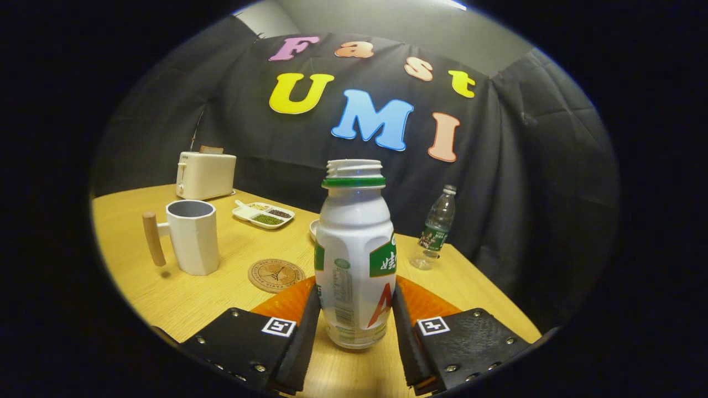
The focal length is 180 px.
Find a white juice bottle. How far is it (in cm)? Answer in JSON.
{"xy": [355, 246], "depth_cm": 9.2}
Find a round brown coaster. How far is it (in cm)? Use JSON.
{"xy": [276, 274], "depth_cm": 25.3}
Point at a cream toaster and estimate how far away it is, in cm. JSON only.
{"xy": [205, 169], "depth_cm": 43.6}
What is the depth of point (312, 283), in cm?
12.3
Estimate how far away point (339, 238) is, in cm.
9.3
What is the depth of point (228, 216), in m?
0.42
